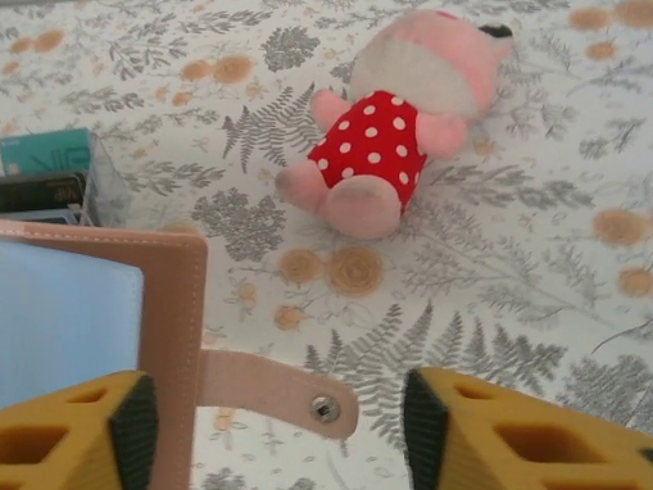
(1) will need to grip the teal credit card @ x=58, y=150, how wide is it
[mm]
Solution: About 32 millimeters.
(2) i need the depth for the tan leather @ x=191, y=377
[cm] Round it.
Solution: About 15 centimeters.
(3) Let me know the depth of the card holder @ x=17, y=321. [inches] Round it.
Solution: About 6 inches.
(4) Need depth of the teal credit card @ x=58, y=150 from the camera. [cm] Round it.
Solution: About 41 centimeters.
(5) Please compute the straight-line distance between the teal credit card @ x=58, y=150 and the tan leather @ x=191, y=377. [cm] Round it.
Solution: About 32 centimeters.
